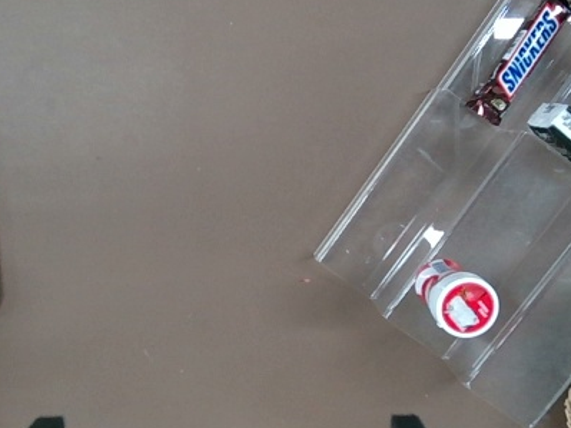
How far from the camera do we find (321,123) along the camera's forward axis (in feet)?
2.01

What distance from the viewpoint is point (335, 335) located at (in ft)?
2.11

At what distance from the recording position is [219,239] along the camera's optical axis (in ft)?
2.07

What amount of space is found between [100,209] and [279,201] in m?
0.20

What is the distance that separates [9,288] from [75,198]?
0.13 meters

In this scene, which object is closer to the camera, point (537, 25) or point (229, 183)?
point (537, 25)

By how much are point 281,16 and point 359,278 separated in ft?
0.96

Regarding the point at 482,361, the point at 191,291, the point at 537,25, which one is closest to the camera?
the point at 537,25

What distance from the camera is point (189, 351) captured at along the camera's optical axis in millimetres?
648

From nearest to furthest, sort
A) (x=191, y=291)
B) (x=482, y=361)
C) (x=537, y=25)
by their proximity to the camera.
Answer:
(x=537, y=25) < (x=482, y=361) < (x=191, y=291)

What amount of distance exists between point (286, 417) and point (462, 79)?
420mm

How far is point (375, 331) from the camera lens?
64.0 cm

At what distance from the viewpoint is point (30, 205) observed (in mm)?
630

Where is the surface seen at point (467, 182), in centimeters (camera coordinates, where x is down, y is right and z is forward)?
(-3.3, 19.3, 61.2)

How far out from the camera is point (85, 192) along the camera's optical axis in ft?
2.06

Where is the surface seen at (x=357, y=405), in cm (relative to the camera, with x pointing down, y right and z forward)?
(22.1, 8.2, 65.3)

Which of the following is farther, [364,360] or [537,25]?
[364,360]

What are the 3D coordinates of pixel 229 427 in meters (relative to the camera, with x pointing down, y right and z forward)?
(0.251, -0.066, 0.660)

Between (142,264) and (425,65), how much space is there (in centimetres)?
37.5

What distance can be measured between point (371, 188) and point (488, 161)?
0.12 metres

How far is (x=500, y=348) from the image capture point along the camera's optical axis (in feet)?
1.95

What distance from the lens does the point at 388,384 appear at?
25.51 inches
